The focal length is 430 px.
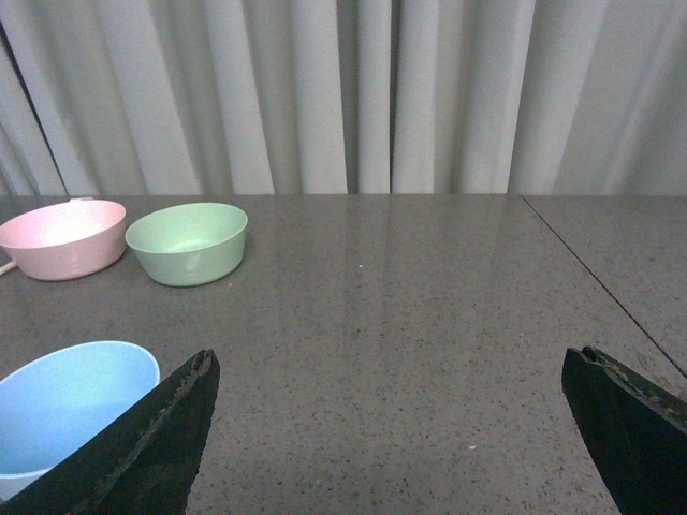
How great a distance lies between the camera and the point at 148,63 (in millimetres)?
547

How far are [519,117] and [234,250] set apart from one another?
1.456 feet

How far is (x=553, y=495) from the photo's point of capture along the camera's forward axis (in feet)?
0.75

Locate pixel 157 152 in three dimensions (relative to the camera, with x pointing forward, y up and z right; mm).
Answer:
(616, 159, -270)

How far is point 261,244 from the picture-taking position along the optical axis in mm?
495

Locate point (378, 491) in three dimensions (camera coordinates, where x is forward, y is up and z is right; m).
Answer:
(0.233, -0.126, 0.019)

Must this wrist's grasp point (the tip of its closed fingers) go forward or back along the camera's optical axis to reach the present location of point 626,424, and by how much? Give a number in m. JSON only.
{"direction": "back", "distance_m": 0.021}

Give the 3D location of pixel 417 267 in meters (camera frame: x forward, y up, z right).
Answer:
(0.445, -0.005, 0.076)

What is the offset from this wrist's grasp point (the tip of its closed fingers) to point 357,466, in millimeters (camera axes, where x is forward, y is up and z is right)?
(146, -96, 0)

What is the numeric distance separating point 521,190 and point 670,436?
628 millimetres

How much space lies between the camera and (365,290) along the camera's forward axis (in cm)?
40.7

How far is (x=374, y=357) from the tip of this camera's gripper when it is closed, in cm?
23.2

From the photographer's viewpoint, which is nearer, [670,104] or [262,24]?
[262,24]

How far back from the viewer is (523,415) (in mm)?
276

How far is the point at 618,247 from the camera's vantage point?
48.1 cm

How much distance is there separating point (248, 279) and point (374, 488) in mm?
246

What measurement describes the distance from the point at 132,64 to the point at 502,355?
0.56 metres

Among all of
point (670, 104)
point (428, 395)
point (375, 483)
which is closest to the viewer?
point (375, 483)

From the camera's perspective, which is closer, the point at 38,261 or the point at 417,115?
the point at 38,261

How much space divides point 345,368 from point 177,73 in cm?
47.9

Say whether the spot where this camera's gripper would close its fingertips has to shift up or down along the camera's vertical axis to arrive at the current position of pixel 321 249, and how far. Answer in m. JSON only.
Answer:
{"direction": "up", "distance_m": 0.037}

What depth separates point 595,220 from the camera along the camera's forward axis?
0.55 m

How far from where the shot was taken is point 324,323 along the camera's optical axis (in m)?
0.36

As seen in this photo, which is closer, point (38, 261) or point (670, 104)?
point (38, 261)

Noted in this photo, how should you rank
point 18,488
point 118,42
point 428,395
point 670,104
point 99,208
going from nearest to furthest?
point 18,488, point 428,395, point 99,208, point 118,42, point 670,104

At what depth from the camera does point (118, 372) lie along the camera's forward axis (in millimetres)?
227

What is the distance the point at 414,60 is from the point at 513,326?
0.36 metres
